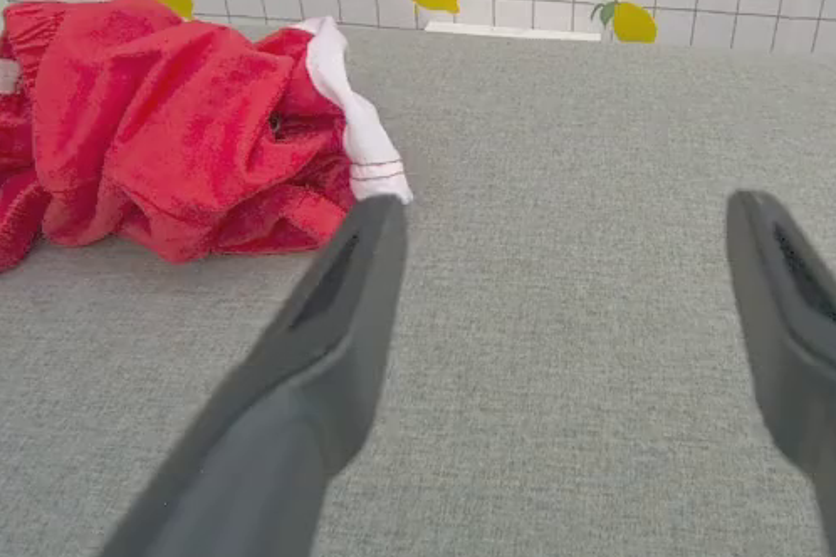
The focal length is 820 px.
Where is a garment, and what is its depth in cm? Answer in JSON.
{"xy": [178, 135], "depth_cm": 28.1}
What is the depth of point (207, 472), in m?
0.068
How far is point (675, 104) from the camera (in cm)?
41.3
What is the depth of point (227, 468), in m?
0.069
